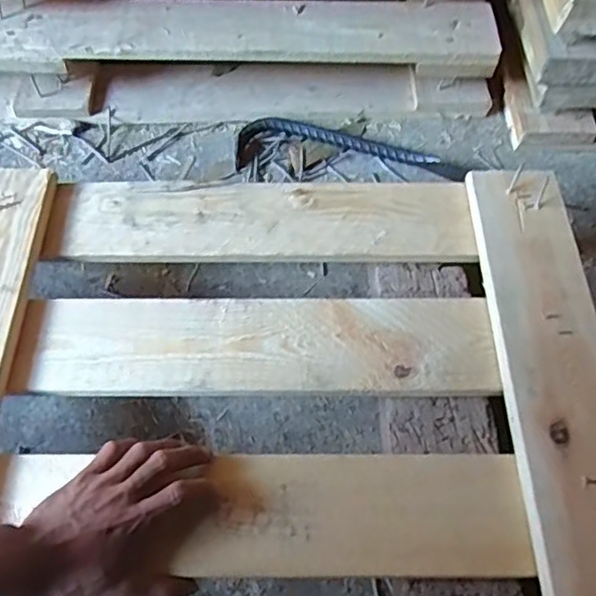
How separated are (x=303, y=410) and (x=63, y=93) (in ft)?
1.85

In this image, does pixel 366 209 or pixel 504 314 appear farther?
pixel 366 209

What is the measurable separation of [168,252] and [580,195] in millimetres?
545

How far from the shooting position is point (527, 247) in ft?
2.02

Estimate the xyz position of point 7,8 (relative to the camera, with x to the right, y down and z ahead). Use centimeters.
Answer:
(-38.8, -38.6, 81.4)

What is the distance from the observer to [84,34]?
0.78 metres

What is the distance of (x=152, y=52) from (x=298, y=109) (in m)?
0.21

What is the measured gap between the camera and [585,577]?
1.514 ft

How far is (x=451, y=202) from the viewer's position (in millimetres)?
659

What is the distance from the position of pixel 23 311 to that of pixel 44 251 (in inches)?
3.20

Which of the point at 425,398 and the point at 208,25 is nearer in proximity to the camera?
the point at 425,398

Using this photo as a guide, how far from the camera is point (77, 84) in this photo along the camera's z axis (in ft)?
2.80

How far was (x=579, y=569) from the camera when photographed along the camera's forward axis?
46.5 cm

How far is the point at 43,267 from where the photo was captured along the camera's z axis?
2.389ft

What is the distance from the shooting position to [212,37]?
2.567 feet

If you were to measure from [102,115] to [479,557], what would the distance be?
0.72 metres

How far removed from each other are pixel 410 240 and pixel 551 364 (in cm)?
18.8

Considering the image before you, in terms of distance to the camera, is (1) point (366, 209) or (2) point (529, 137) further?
(2) point (529, 137)

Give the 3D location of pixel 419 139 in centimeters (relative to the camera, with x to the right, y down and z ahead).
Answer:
(17.0, -22.1, 85.3)

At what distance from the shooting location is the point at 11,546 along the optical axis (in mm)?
445

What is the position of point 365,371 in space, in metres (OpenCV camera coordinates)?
(0.062, 0.068, 0.563)

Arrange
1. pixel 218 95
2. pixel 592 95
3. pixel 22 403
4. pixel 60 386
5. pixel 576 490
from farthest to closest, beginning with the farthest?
pixel 218 95 → pixel 592 95 → pixel 22 403 → pixel 60 386 → pixel 576 490

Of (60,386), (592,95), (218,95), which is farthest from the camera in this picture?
(218,95)
